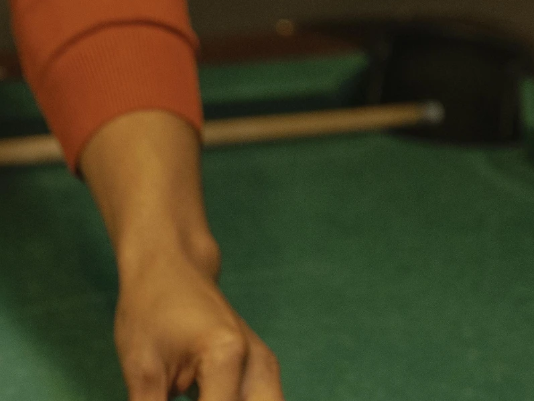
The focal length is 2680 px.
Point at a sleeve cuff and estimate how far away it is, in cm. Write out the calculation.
Pixel: (116, 82)
Edges: (39, 104), (193, 58)
Size in pixels = √((193 − 39)² + (104 − 58)²) = 161 px
True size ≈ 10.6 cm
Distance = focal length × true size ÷ size in pixels = 2680 × 10.6 ÷ 161 = 176.4 cm
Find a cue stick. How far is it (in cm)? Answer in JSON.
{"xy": [16, 154], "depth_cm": 199.9}
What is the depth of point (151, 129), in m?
1.742
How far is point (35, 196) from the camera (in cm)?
201.8
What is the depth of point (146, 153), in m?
1.726
